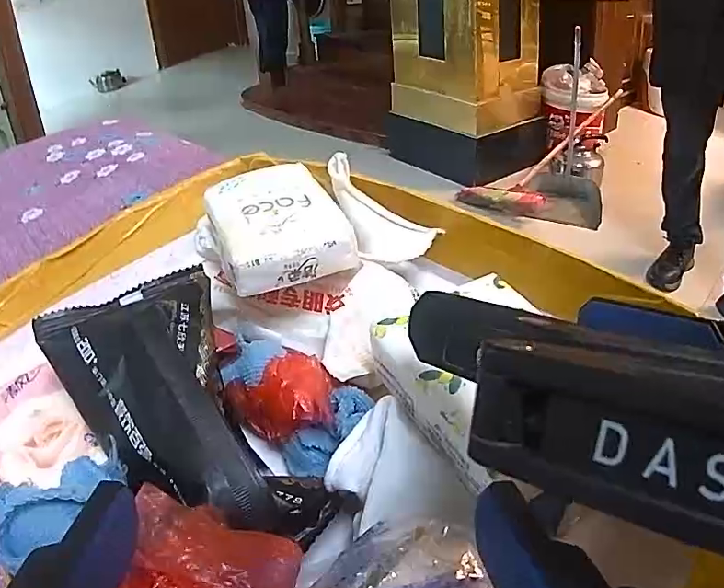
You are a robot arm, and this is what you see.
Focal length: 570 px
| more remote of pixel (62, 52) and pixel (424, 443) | pixel (62, 52) |
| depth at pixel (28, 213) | 0.44 m |
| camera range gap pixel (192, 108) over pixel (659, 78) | 2.01 m |
